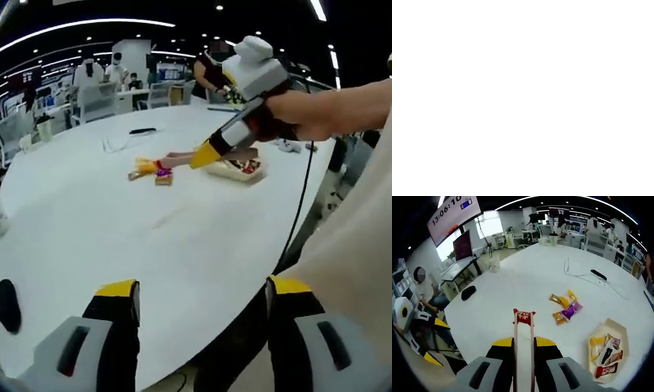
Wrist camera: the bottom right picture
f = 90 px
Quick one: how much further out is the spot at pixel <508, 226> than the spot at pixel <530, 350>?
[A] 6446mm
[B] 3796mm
[B] 3796mm
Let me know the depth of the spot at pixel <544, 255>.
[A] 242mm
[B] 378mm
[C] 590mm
[C] 590mm
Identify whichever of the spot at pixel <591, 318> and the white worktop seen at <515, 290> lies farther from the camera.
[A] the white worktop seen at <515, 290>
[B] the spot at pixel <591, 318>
[A] the white worktop seen at <515, 290>
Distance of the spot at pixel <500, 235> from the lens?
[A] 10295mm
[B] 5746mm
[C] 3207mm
[C] 3207mm
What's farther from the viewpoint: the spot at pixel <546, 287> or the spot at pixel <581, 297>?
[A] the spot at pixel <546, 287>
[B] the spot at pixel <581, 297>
[A] the spot at pixel <546, 287>
